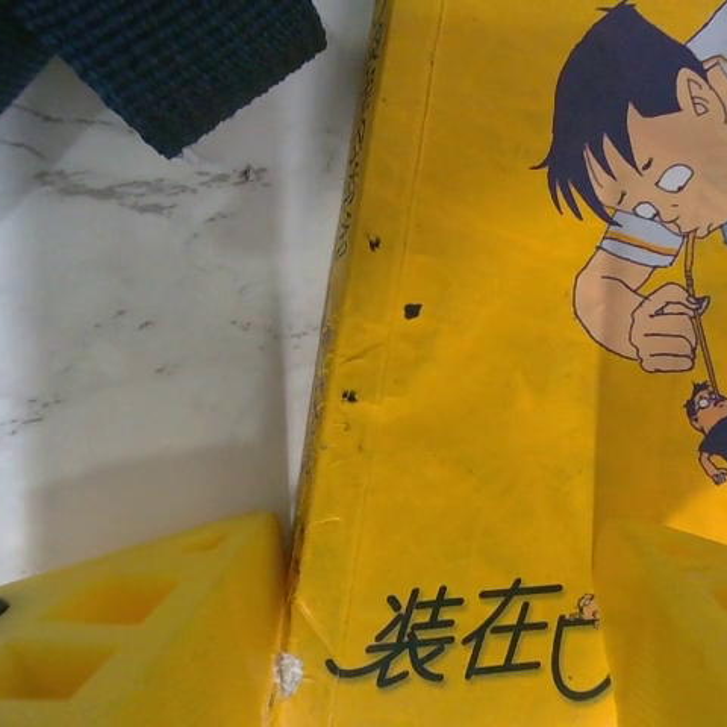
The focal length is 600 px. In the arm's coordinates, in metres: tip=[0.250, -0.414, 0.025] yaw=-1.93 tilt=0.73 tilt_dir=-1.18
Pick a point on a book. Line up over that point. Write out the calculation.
Book: pixel (559, 380)
Spot straight below the gripper: (440, 545)
Offset right in the picture ≈ 0.019 m
Offset up in the picture ≈ 0.026 m
Picture right, in the arm's axes = (cos(yaw), sin(yaw)) = (cos(-1.93), sin(-1.93)) = (-0.352, -0.936)
Picture up, in the arm's axes = (-sin(yaw), cos(yaw)) = (0.936, -0.352)
Move = offset right * picture right + offset up * picture up = 0.019 * (-0.352, -0.936) + 0.026 * (0.936, -0.352) = (0.018, -0.027) m
New position = tip + move = (0.250, -0.414) + (0.018, -0.027) = (0.268, -0.441) m
Length of the move = sqrt(0.018^2 + (-0.027)^2) = 0.032 m
Lined up before the move (within 0.02 m)? 0.032 >= 0.02, so no
